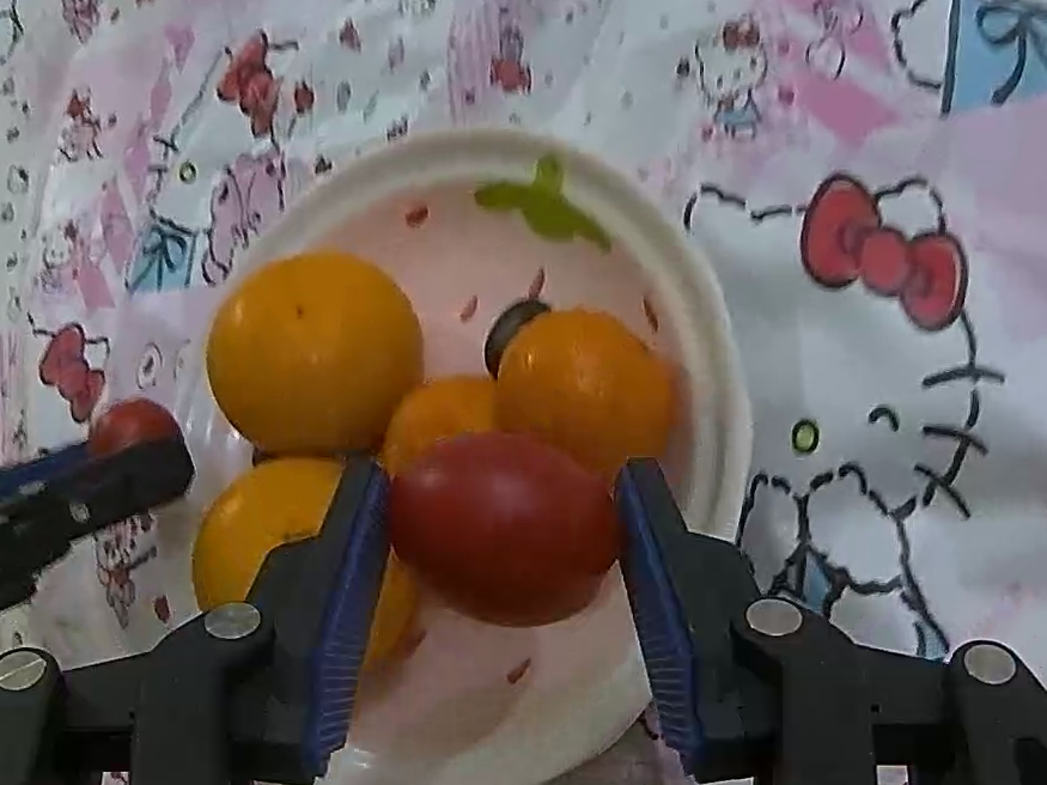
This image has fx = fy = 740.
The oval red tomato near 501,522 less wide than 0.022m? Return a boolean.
False

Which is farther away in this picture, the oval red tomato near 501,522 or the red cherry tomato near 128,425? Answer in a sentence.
Measured from the camera, the farther of the oval red tomato near 501,522 and the red cherry tomato near 128,425 is the red cherry tomato.

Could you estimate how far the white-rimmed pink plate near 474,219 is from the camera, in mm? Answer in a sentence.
The white-rimmed pink plate near 474,219 lies at roughly 228mm from the camera.

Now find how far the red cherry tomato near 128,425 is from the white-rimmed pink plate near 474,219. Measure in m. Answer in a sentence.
The Euclidean distance from the white-rimmed pink plate near 474,219 to the red cherry tomato near 128,425 measures 0.123m.

